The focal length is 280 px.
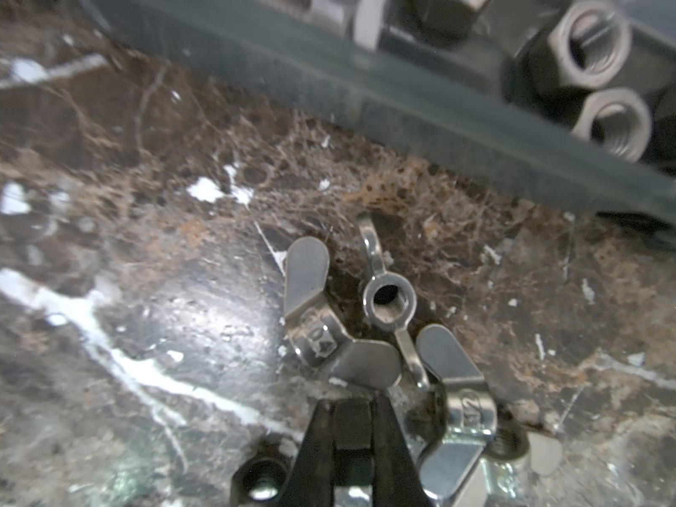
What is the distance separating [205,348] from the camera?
109 mm

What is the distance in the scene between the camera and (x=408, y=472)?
6.3cm

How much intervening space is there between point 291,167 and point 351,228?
2.9 centimetres

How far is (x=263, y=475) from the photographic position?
0.11 m

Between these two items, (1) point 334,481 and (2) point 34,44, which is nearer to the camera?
(1) point 334,481

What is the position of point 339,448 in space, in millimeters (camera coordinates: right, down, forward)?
(1, 47, 74)

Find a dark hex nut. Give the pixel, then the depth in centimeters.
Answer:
(260, 478), 10.4 centimeters

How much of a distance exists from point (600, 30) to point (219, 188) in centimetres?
13.1

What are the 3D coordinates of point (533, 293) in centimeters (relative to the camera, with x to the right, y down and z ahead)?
(7.6, 1.4, 10.5)

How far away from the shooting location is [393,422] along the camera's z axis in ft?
0.26

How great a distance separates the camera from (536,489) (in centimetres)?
11.6

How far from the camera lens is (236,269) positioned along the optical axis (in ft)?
0.34

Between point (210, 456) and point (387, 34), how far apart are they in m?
0.16

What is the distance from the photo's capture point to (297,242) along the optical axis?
0.325 ft

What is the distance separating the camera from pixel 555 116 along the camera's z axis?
92 millimetres
